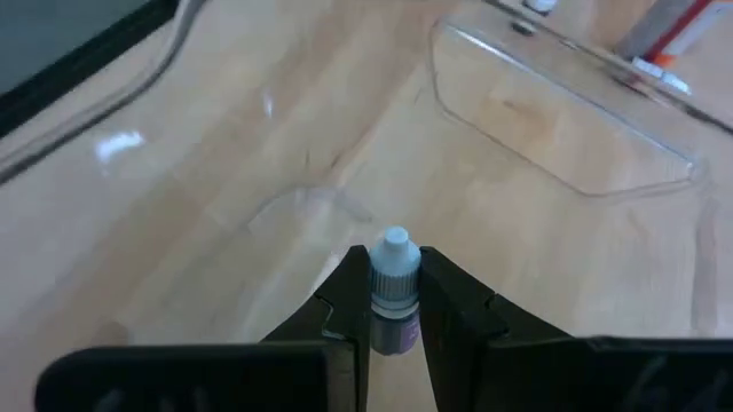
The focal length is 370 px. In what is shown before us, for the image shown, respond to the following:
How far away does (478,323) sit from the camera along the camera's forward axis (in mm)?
66

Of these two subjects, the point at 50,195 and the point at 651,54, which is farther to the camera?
the point at 651,54

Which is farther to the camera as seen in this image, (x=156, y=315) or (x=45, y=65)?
(x=45, y=65)

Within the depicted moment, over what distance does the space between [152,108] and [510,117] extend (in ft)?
0.648

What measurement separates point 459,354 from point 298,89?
0.572 ft

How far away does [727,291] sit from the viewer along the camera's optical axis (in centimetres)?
18.4

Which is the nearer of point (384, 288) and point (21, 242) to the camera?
point (384, 288)

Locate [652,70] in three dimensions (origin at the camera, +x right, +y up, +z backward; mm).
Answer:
(184, 86, -235)

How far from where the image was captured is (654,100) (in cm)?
24.5

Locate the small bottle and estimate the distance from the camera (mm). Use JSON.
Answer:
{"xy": [393, 285], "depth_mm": 96}

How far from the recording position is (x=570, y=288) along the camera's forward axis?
17.2 cm

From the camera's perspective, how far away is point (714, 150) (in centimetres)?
23.2

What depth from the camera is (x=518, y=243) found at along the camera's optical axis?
0.180 meters

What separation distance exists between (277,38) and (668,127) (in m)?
0.253

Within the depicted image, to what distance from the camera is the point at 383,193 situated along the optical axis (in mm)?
183

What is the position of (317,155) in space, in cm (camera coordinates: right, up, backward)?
(-2.4, 2.5, -18.9)

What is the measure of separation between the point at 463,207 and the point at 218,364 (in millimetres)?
164

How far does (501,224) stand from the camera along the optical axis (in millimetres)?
184
